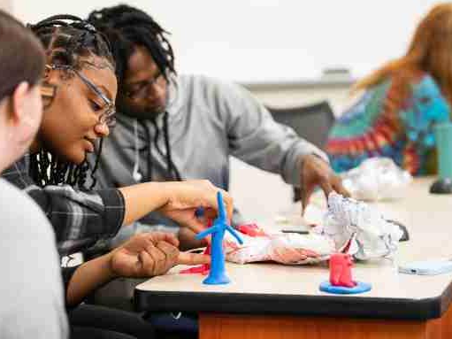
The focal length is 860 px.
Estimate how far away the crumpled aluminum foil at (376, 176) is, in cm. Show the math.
Endpoints: (340, 176), (412, 176)
True size ≈ 19.9 cm
Apparent size = 412 - 340 = 72 px
Depth = focal length · true size / apparent size = 860 · 19.9 / 72 = 237.7 cm
